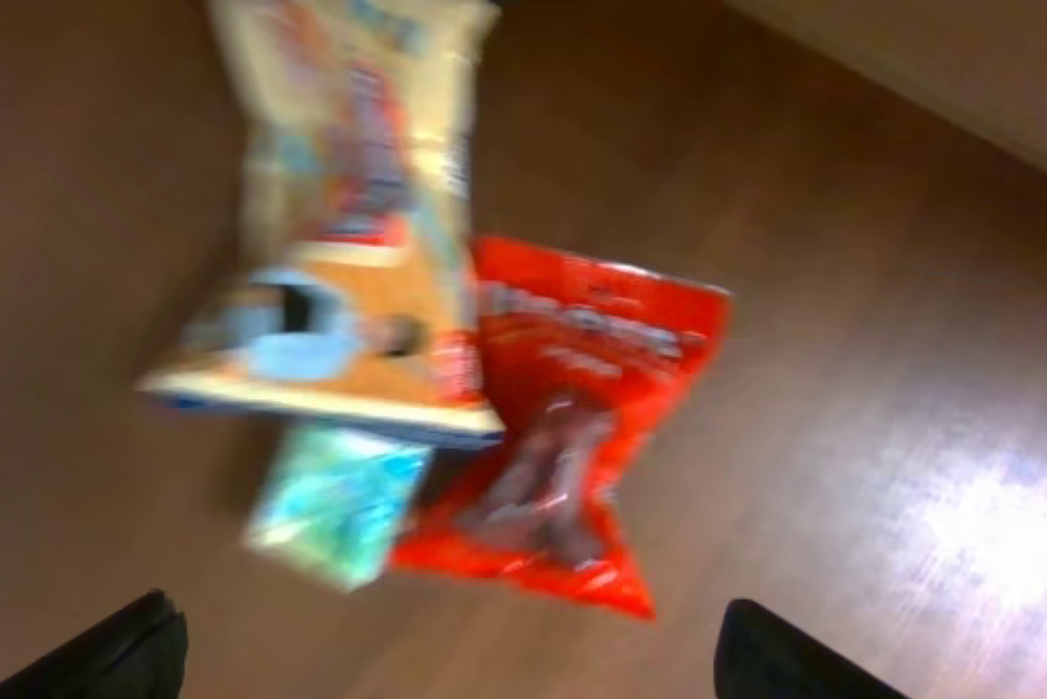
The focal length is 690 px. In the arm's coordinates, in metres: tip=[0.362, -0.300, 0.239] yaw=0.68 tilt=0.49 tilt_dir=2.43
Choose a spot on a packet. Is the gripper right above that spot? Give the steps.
Packet: pixel (340, 487)
Where the gripper would land: (493, 491)
Offset right in the picture ≈ -0.064 m
Offset up in the picture ≈ 0.000 m
Picture right, in the arm's axes = (cos(yaw), sin(yaw)) = (cos(0.68), sin(0.68)) = (0.778, 0.629)
Picture up, in the arm's axes = (-sin(yaw), cos(yaw)) = (-0.629, 0.778)
Move = offset right · picture right + offset up · picture up = -0.064 · (0.778, 0.629) + 0.000 · (-0.629, 0.778) = (-0.050, -0.040) m
Goal = tip + move = (0.362, -0.300) + (-0.050, -0.040) = (0.312, -0.340) m
Distance to move = √((-0.050)² + (-0.040)²) = 0.064 m
Lined up (within 0.02 m)? 0.064 ≥ 0.02, so no
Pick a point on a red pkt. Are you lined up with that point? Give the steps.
Red pkt: pixel (602, 332)
Where the gripper would land: (493, 491)
Offset right in the picture ≈ 0.047 m
Offset up in the picture ≈ 0.070 m
Picture right, in the arm's axes = (cos(yaw), sin(yaw)) = (cos(0.68), sin(0.68)) = (0.778, 0.629)
Picture up, in the arm's axes = (-sin(yaw), cos(yaw)) = (-0.629, 0.778)
Move = offset right · picture right + offset up · picture up = 0.047 · (0.778, 0.629) + 0.070 · (-0.629, 0.778) = (-0.007, 0.084) m
Goal = tip + move = (0.362, -0.300) + (-0.007, 0.084) = (0.355, -0.216) m
Distance to move = √((-0.007)² + 0.084²) = 0.084 m
Lined up (within 0.02 m)? 0.084 ≥ 0.02, so no
